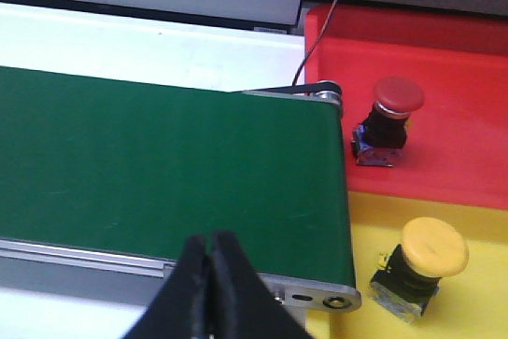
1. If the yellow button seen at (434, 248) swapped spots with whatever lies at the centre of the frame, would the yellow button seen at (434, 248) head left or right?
left
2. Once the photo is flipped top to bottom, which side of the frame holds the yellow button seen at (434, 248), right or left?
right
